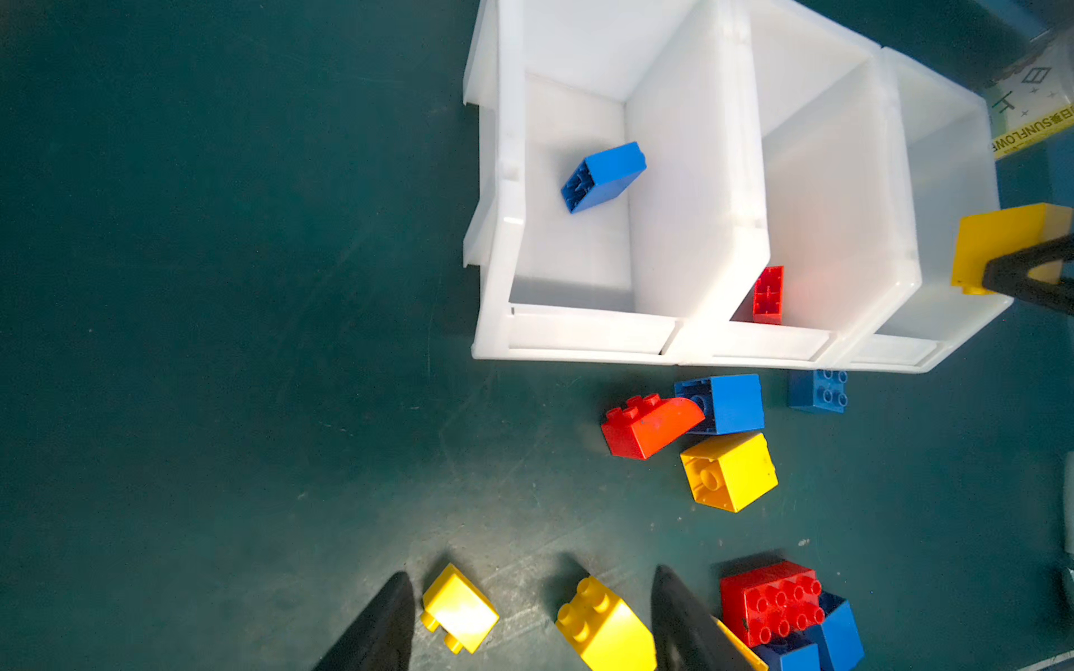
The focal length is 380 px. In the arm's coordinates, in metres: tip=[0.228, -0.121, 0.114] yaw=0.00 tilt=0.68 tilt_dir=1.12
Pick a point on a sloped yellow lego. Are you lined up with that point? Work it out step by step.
Sloped yellow lego: pixel (729, 467)
Where the gripper would land if lowered straight down: (457, 489)
Gap right in the image ≈ 0.152 m
Gap up in the image ≈ 0.007 m
Image right, in the arm's axes = (cos(yaw), sin(yaw)) = (cos(0.00), sin(0.00)) = (1.000, 0.000)
Image up, in the arm's axes = (-sin(yaw), cos(yaw)) = (0.000, 1.000)
Move = gap right × image right + gap up × image up = 0.152 × (1.000, 0.000) + 0.007 × (0.000, 1.000) = (0.152, 0.007) m
Goal = tip + move = (0.228, -0.121) + (0.152, 0.007) = (0.380, -0.114) m
Length of the move = √(0.152² + 0.007²) = 0.152 m
Lined up (within 0.02 m)? 0.152 ≥ 0.02, so no
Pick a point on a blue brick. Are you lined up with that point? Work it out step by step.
Blue brick: pixel (606, 173)
Where the gripper would land if lowered straight down: (457, 489)
Gap right in the image ≈ 0.069 m
Gap up in the image ≈ 0.155 m
Image right, in the arm's axes = (cos(yaw), sin(yaw)) = (cos(0.00), sin(0.00)) = (1.000, 0.000)
Image up, in the arm's axes = (-sin(yaw), cos(yaw)) = (0.000, 1.000)
Move = gap right × image right + gap up × image up = 0.069 × (1.000, 0.000) + 0.155 × (0.000, 1.000) = (0.069, 0.155) m
Goal = tip + move = (0.228, -0.121) + (0.069, 0.155) = (0.297, 0.034) m
Length of the move = √(0.069² + 0.155²) = 0.170 m
Lined up (within 0.02 m)? 0.170 ≥ 0.02, so no
